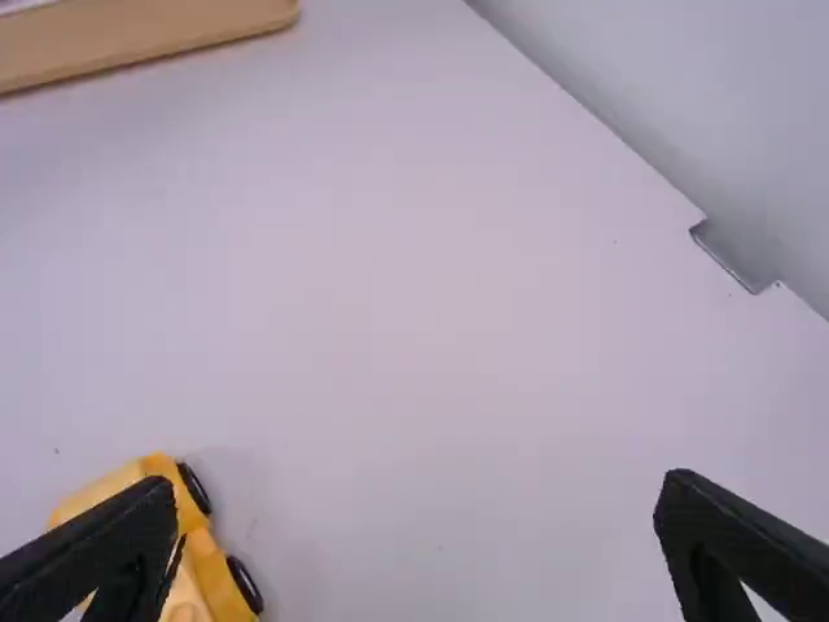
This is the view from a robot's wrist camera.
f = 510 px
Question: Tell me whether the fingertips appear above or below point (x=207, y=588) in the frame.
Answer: In the frame, the fingertips are above point (x=207, y=588).

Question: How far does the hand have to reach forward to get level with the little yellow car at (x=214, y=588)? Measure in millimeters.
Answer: Roughly 59mm ahead of the tips.

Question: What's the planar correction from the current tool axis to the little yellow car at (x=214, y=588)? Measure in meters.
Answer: Move 0.079m left and 0.107m down.

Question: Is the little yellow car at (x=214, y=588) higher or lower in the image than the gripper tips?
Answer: In the image, the little yellow car at (x=214, y=588) appears lower than the gripper tips.

